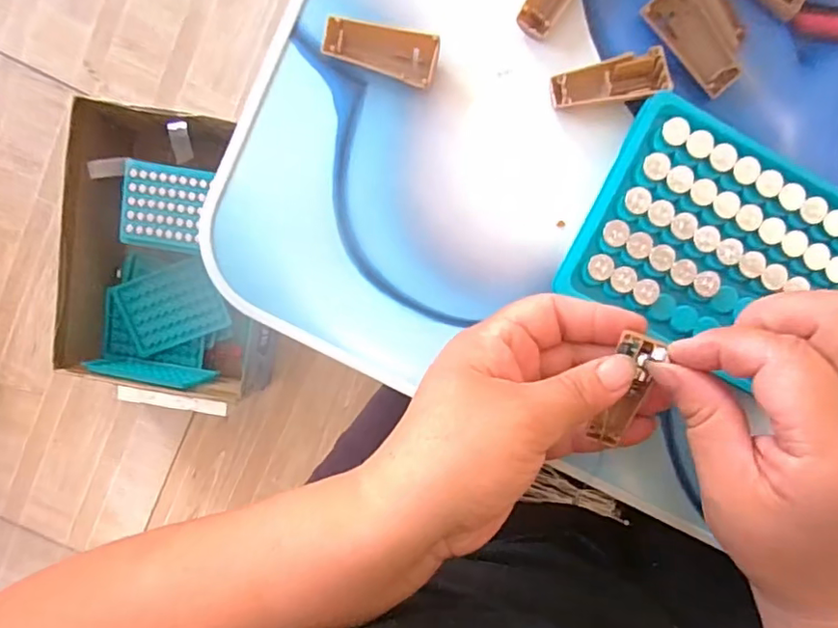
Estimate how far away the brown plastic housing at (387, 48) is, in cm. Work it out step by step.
Opposite edges: (323, 41), (437, 64)
Actual size ≈ 5.1 cm
Size in the image = √((437 − 323)² + (64 − 41)²) = 116 px
Focal length ≈ 580 px
Depth = focal length × actual size ÷ size in the image = 580 × 5.1 ÷ 116 = 25.5 cm
